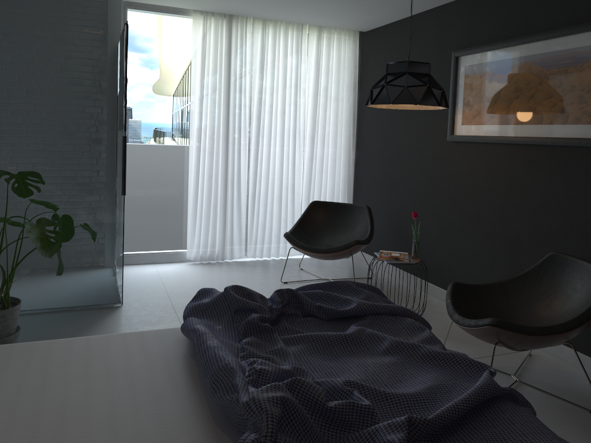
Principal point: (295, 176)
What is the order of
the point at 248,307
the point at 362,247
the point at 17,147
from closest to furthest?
the point at 248,307
the point at 17,147
the point at 362,247

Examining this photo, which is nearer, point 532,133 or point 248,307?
point 248,307

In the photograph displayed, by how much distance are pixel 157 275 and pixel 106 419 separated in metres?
3.18

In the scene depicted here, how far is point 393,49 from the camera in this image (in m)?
5.00

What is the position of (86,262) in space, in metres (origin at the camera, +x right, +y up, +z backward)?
(-1.52, -0.63, -3.71)

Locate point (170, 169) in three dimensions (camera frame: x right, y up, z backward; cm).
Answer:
(-125, 7, -510)

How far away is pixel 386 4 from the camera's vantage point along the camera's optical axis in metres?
4.38

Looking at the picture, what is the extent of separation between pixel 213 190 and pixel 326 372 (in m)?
3.57

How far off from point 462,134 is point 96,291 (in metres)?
3.04

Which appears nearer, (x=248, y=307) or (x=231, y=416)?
(x=231, y=416)

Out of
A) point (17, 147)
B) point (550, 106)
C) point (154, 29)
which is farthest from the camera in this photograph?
point (154, 29)

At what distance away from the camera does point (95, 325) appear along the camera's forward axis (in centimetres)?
343

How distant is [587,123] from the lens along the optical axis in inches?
119

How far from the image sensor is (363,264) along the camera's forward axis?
5.38 metres

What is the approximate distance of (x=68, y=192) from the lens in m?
3.62

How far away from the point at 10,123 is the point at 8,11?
74 cm

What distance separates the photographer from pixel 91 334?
129 inches

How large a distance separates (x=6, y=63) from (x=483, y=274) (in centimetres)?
368

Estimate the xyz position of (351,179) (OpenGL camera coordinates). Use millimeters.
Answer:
(624, -34, -5712)

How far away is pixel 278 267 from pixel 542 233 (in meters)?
2.57

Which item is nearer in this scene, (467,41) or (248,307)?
(248,307)

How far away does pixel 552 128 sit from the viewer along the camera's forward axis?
3.25 m

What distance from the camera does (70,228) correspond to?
10.9 feet
